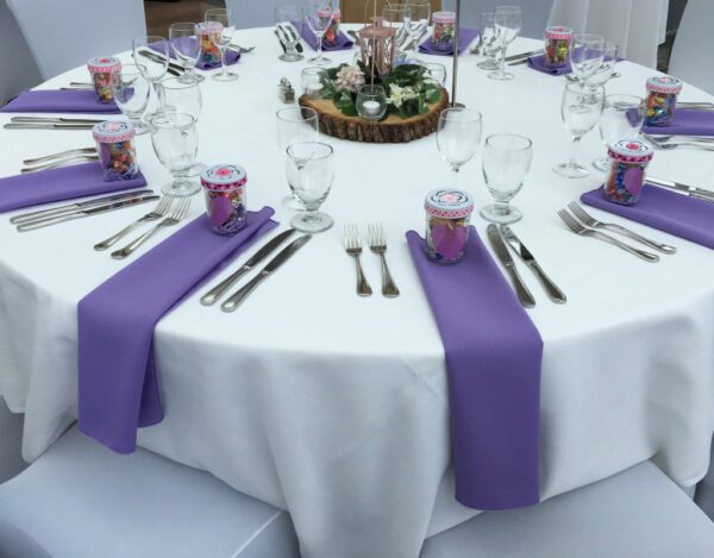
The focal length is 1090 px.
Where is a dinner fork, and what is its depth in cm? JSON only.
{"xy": [617, 229], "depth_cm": 183.0}
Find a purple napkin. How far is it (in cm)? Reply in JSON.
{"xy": [486, 377], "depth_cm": 156.3}
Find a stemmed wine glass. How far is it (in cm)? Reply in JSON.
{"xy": [578, 123], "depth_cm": 201.7}
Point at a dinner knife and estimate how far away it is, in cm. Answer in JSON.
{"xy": [75, 206], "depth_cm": 190.0}
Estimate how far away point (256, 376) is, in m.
1.59
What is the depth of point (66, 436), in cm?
183.0
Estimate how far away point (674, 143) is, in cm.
214.1
